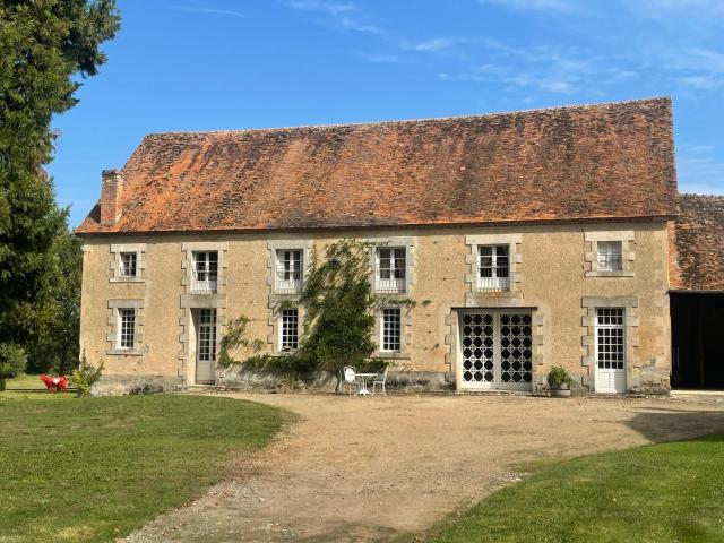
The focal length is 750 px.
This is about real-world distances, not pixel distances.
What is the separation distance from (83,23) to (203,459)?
1847 cm

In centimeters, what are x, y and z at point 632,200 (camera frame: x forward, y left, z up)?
(1952, -702, 183)

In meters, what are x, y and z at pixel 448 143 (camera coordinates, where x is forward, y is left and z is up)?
(23.33, -2.68, 3.98)

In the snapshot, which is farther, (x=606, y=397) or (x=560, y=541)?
(x=606, y=397)

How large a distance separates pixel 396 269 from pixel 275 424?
8.55m

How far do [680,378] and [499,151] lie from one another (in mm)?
8788

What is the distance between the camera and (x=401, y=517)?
7402 mm

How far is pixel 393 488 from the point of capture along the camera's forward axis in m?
8.75

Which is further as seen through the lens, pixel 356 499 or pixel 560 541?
pixel 356 499

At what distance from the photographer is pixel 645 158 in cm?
2070

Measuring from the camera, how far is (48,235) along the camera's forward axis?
15039 millimetres

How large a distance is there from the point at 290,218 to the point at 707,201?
1266 centimetres

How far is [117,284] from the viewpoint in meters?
23.0

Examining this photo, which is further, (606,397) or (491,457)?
(606,397)

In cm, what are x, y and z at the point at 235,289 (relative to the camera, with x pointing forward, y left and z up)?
(2203, 369, -51)

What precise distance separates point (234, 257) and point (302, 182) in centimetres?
314

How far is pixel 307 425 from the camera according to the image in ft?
44.8

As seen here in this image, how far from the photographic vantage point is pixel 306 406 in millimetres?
16859

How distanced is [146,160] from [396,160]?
8754 mm

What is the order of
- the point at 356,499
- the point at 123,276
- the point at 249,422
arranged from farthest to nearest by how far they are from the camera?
the point at 123,276
the point at 249,422
the point at 356,499

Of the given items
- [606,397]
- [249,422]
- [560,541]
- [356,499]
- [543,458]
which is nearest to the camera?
[560,541]

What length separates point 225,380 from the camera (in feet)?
71.9

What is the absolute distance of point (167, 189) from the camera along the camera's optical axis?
78.9ft
